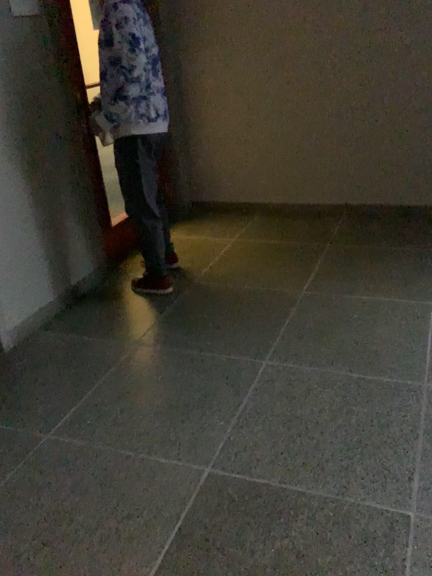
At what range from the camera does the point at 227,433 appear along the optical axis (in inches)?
82.2

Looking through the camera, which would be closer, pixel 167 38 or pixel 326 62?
pixel 326 62

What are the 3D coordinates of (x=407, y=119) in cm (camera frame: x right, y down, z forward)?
(132, -116, 382)

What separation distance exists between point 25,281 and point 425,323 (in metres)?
2.03

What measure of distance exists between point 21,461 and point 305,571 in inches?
43.0

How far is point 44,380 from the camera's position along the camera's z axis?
99.5 inches

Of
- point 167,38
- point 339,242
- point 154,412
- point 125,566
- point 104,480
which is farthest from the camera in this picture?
point 167,38

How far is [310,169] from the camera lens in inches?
166

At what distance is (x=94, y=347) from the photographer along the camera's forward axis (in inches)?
109

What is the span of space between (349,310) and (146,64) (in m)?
1.63

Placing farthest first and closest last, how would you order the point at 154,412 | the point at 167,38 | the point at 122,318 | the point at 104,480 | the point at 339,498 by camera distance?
the point at 167,38
the point at 122,318
the point at 154,412
the point at 104,480
the point at 339,498

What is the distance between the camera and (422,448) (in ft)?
6.28

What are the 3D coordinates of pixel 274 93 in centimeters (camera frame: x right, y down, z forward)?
(43, -143, 407)

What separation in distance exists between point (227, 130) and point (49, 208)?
180 centimetres

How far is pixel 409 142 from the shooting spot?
3.88 metres

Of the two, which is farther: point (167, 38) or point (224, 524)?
point (167, 38)

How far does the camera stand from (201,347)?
8.76 feet

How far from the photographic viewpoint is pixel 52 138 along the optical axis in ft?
10.0

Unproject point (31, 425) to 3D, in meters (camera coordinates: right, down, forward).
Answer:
(-0.73, 0.55, 2.24)

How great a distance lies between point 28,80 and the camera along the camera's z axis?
284 cm

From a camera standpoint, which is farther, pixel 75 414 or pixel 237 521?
pixel 75 414

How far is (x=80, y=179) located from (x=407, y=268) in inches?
78.7

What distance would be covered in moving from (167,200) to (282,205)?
0.96 m
